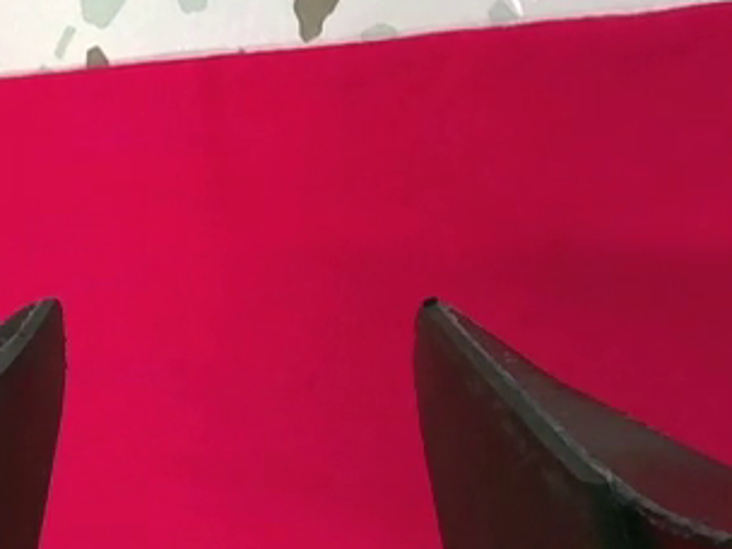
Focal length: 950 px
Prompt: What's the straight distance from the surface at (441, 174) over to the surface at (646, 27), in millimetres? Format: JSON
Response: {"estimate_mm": 56}

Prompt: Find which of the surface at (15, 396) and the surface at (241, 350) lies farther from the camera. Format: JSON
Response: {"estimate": "surface at (241, 350)"}

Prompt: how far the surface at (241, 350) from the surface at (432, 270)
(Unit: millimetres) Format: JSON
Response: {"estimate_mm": 59}

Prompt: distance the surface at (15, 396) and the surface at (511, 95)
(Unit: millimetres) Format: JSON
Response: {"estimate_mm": 144}

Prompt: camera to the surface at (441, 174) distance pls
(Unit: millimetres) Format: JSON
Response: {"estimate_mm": 231}

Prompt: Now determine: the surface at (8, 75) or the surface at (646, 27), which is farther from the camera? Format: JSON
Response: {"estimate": "surface at (8, 75)"}

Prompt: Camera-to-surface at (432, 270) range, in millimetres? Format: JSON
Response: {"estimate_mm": 236}

